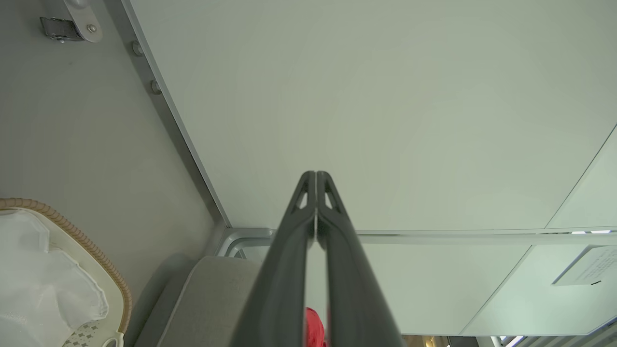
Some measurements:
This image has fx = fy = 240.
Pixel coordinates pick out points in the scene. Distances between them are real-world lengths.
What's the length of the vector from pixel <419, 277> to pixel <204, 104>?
1063 millimeters.

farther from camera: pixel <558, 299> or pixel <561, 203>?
Pixel <558, 299>.

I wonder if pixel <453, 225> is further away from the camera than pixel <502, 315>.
No.

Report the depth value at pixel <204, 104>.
608 millimeters.

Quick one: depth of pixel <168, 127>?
694 millimeters.

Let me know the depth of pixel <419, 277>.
1011 millimeters.

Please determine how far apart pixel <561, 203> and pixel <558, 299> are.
600 millimeters.

